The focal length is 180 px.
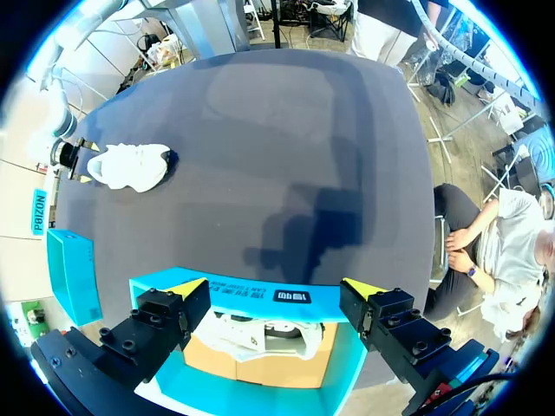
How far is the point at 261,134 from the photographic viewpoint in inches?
14.50

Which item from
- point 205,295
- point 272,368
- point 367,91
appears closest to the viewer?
point 205,295

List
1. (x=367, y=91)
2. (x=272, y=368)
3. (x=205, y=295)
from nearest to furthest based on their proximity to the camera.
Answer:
(x=205, y=295) → (x=272, y=368) → (x=367, y=91)

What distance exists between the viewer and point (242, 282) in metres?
0.312

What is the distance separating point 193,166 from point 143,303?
365 mm

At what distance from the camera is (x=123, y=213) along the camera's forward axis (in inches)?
15.04

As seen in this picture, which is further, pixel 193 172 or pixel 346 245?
pixel 193 172

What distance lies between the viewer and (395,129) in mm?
348

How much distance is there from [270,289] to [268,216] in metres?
0.135

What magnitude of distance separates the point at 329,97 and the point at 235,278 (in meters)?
0.457

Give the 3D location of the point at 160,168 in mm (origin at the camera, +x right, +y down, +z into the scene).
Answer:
(-252, -96, 336)

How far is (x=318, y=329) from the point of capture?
0.236 m

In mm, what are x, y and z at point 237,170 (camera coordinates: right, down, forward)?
(-80, -86, 364)

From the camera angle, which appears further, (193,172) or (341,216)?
(193,172)

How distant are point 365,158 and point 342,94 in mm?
179

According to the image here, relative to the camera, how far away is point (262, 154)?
1.191 feet

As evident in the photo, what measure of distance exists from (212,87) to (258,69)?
139 mm

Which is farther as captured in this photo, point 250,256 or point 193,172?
point 193,172

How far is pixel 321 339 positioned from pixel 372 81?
62.3 cm

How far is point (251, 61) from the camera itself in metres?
0.399

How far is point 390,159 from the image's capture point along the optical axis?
0.342 m

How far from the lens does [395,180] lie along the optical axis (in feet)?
1.102

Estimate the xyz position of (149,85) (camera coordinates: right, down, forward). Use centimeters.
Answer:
(-47.1, -47.3, 43.4)
